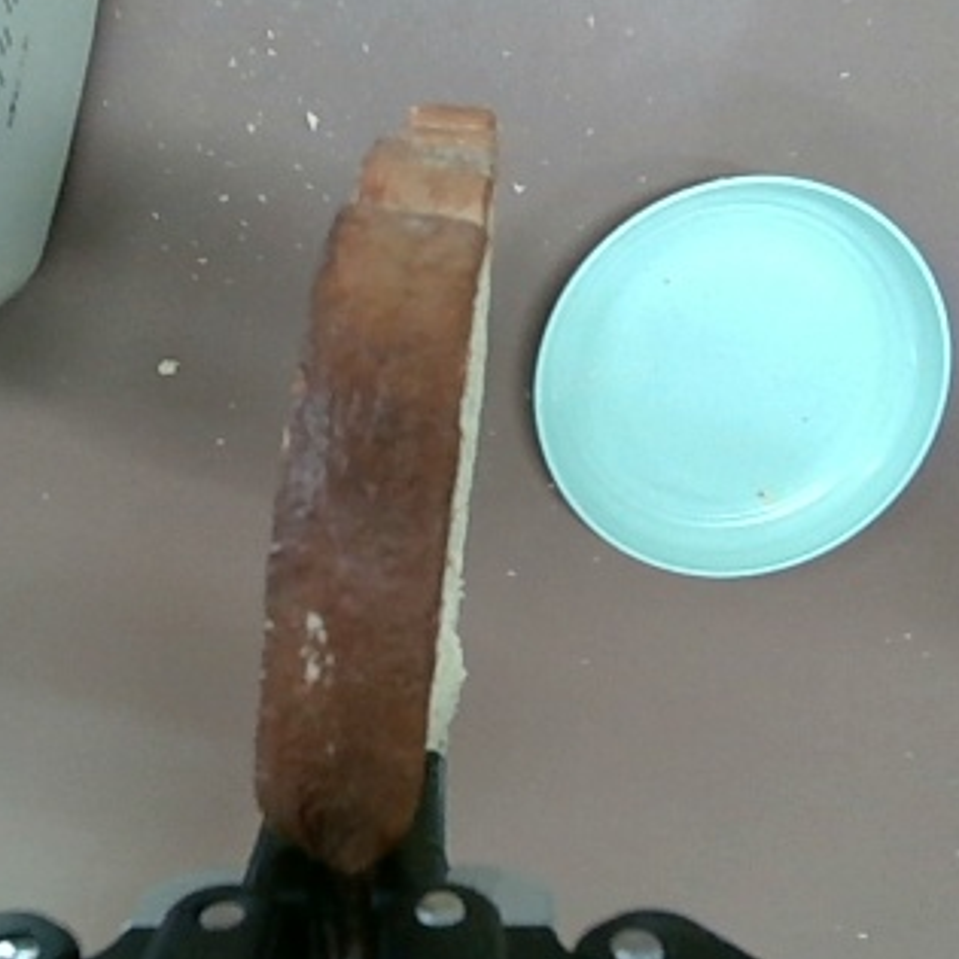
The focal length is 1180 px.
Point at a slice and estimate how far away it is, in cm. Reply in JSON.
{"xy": [369, 512], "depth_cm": 11.4}
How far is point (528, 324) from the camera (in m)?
0.561
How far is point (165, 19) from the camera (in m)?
0.511
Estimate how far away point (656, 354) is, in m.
0.562
